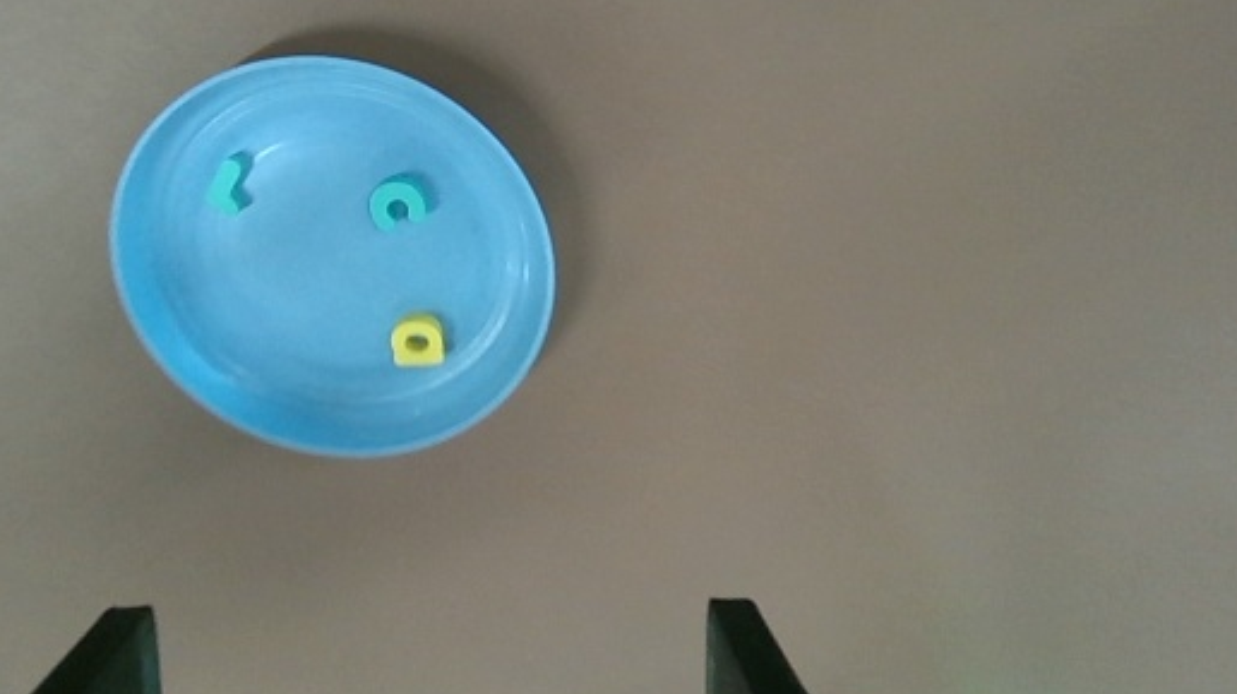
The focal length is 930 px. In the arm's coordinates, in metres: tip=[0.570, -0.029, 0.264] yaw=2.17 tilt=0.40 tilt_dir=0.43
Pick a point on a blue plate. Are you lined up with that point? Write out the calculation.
Blue plate: pixel (311, 202)
Where the gripper would land: (509, 147)
Error right in the image ≈ -0.091 m
Error up in the image ≈ -0.034 m
Image right, in the arm's axes = (cos(yaw), sin(yaw)) = (cos(2.17), sin(2.17)) = (-0.564, 0.826)
Image up, in the arm's axes = (-sin(yaw), cos(yaw)) = (-0.826, -0.564)
Move = error right * image right + error up * image up = -0.091 * (-0.564, 0.826) + (-0.034) * (-0.826, -0.564) = (0.079, -0.056) m
New position = tip + move = (0.570, -0.029) + (0.079, -0.056) = (0.649, -0.085) m
Distance to move = sqrt(0.079^2 + (-0.056)^2) = 0.097 m
Lined up (within 0.02 m)? 0.097 >= 0.02, so no
